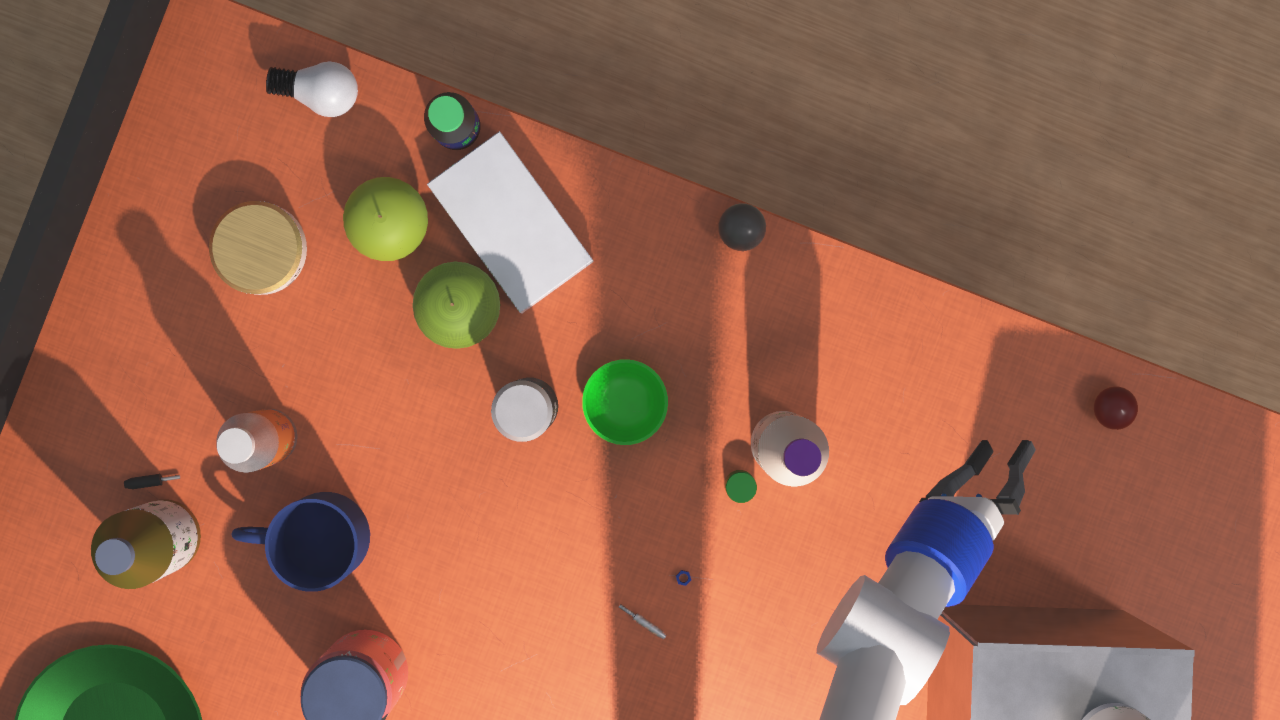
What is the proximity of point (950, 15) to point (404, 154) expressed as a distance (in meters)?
1.12

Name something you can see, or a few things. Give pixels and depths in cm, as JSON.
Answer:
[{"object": "ball", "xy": [742, 227], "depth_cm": 183.8}]

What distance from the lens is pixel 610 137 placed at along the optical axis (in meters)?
2.76

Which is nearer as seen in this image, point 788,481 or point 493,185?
point 788,481

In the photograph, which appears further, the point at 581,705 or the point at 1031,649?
the point at 581,705

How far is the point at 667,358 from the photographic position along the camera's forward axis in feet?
6.18

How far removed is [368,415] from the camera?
6.180ft

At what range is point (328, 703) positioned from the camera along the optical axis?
1.74 meters

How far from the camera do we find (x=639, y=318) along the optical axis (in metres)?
1.88

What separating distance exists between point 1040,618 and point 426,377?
1.964 ft

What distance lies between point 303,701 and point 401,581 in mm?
184

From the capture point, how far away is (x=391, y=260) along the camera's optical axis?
72.62 inches

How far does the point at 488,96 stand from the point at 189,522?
1.06 m

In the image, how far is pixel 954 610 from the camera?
1.84 meters

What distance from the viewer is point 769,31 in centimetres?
275.8

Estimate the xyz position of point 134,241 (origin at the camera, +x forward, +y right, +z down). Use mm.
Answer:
(1882, -468, -110)

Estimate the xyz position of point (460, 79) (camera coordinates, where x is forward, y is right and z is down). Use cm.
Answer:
(275.8, -24.4, -38.1)
